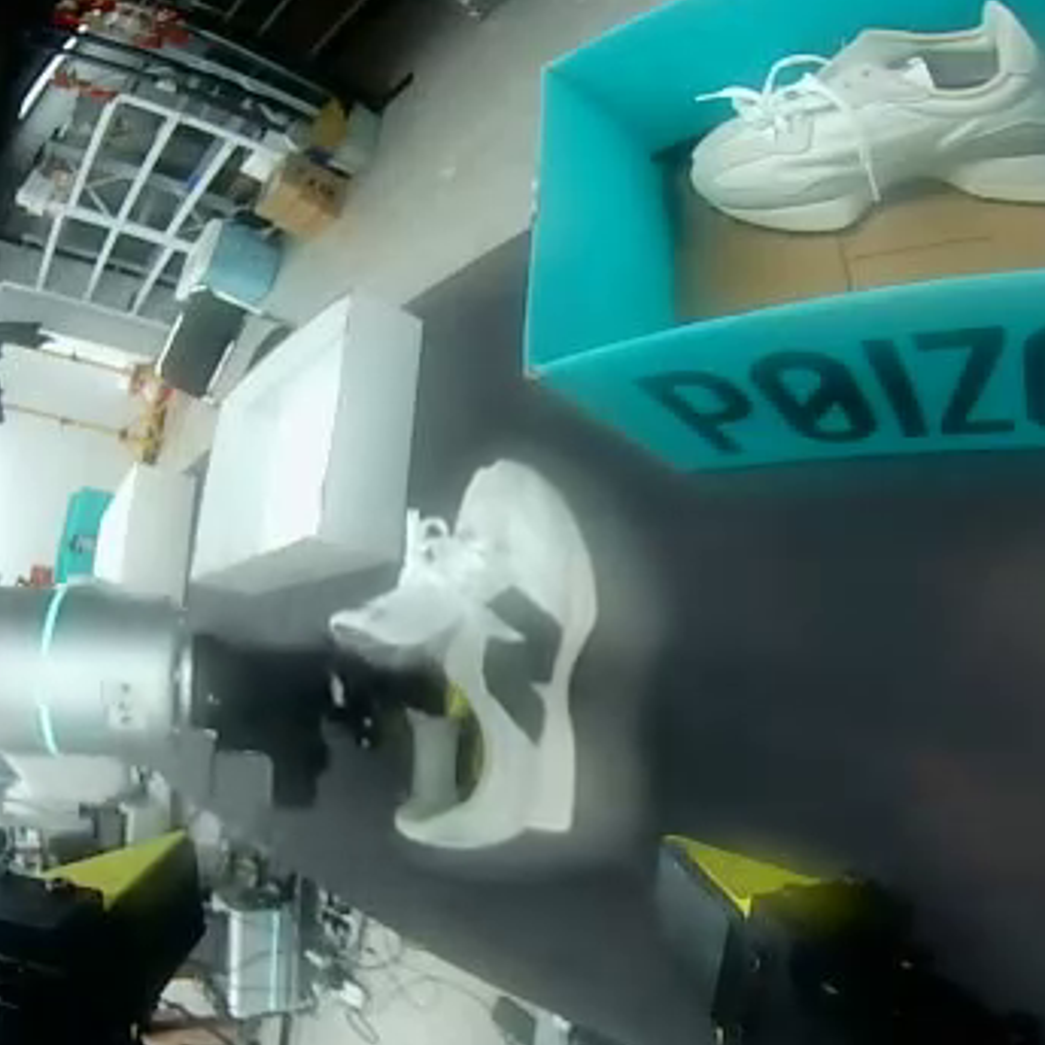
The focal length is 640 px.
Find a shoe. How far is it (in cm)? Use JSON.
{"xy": [493, 599], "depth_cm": 43.6}
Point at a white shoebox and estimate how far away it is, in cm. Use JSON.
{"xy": [277, 487], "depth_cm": 87.1}
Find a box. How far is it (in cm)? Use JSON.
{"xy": [305, 198], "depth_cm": 268.9}
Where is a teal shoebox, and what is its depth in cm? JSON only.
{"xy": [912, 341], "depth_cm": 18.9}
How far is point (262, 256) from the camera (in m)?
3.264
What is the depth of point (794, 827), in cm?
31.4
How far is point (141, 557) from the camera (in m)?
1.190
